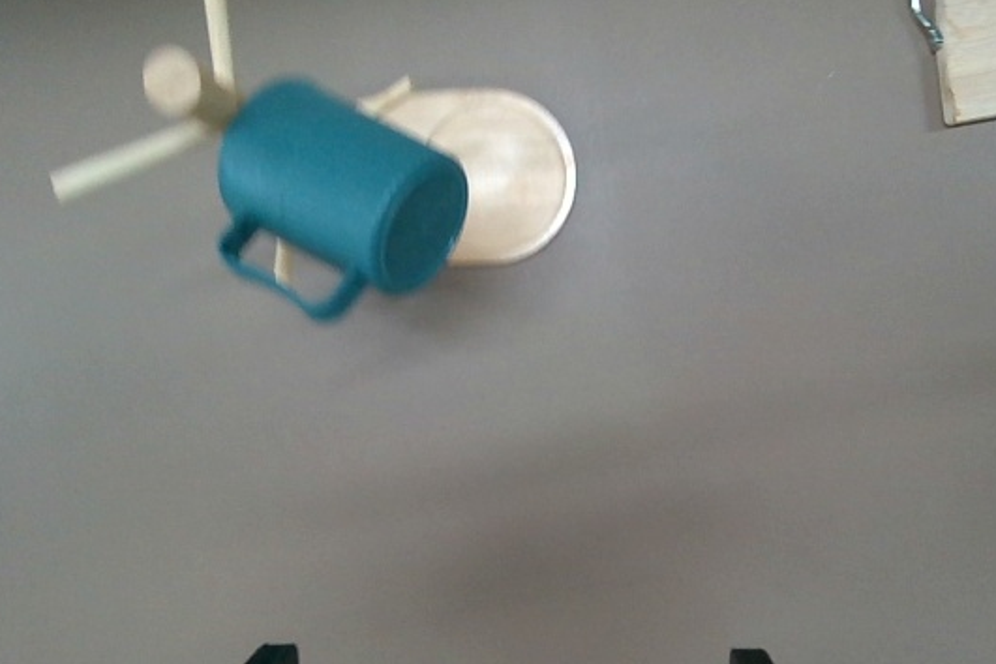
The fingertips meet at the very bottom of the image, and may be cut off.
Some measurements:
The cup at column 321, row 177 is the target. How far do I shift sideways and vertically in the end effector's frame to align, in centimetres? 9.9cm to the left, then 14.2cm up
